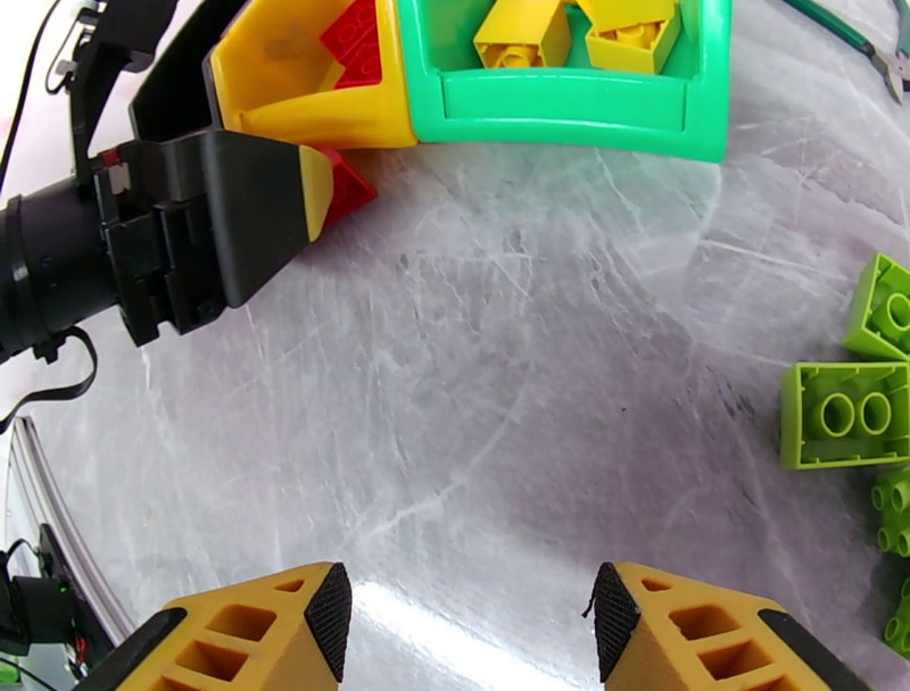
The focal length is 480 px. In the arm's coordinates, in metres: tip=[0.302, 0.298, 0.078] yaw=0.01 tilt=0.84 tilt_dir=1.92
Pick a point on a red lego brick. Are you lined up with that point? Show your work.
Red lego brick: pixel (355, 25)
Where the gripper would land if lowered straight down: (546, 548)
Gap right in the picture ≈ -0.082 m
Gap up in the picture ≈ 0.270 m
Picture right, in the arm's axes = (cos(yaw), sin(yaw)) = (cos(0.01), sin(0.01)) = (1.000, 0.010)
Picture up, in the arm's axes = (-sin(yaw), cos(yaw)) = (-0.010, 1.000)
Move = gap right * picture right + gap up * picture up = -0.082 * (1.000, 0.010) + 0.270 * (-0.010, 1.000) = (-0.085, 0.269) m
Goal = tip + move = (0.302, 0.298) + (-0.085, 0.269) = (0.217, 0.567) m
Length of the move = sqrt((-0.085)^2 + 0.269^2) = 0.282 m
Lined up (within 0.02 m)? 0.282 >= 0.02, so no
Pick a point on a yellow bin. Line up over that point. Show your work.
Yellow bin: pixel (273, 71)
Where the gripper would land if lowered straight down: (546, 548)
Gap right in the picture ≈ -0.126 m
Gap up in the picture ≈ 0.238 m
Picture right, in the arm's axes = (cos(yaw), sin(yaw)) = (cos(0.01), sin(0.01)) = (1.000, 0.010)
Picture up, in the arm's axes = (-sin(yaw), cos(yaw)) = (-0.010, 1.000)
Move = gap right * picture right + gap up * picture up = -0.126 * (1.000, 0.010) + 0.238 * (-0.010, 1.000) = (-0.128, 0.237) m
Goal = tip + move = (0.302, 0.298) + (-0.128, 0.237) = (0.174, 0.535) m
Length of the move = sqrt((-0.128)^2 + 0.237^2) = 0.269 m
Already lined up (within 0.02 m)? 0.269 >= 0.02, so no
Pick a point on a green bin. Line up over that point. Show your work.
Green bin: pixel (675, 111)
Where the gripper would land if lowered straight down: (546, 548)
Gap right in the picture ≈ 0.063 m
Gap up in the picture ≈ 0.136 m
Picture right, in the arm's axes = (cos(yaw), sin(yaw)) = (cos(0.01), sin(0.01)) = (1.000, 0.010)
Picture up, in the arm's axes = (-sin(yaw), cos(yaw)) = (-0.010, 1.000)
Move = gap right * picture right + gap up * picture up = 0.063 * (1.000, 0.010) + 0.136 * (-0.010, 1.000) = (0.062, 0.137) m
Goal = tip + move = (0.302, 0.298) + (0.062, 0.137) = (0.364, 0.435) m
Length of the move = sqrt(0.062^2 + 0.137^2) = 0.150 m
Already lined up (within 0.02 m)? 0.150 >= 0.02, so no
